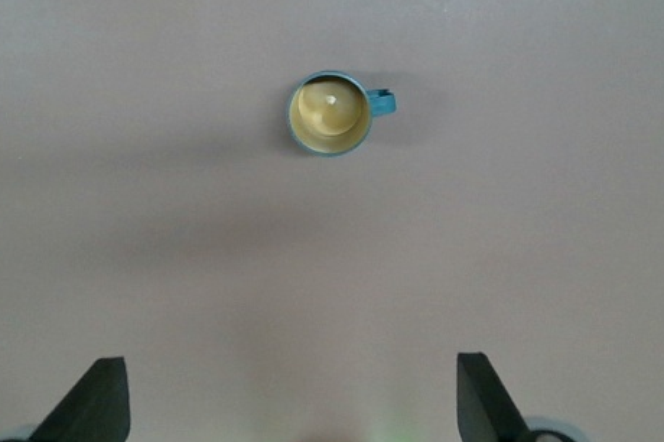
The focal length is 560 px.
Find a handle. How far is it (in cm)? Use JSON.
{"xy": [381, 100], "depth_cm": 59.2}
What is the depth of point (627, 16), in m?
0.599
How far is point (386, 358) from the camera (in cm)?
69.4
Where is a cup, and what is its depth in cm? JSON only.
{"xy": [331, 109], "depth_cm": 60.5}
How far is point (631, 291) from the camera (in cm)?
66.4
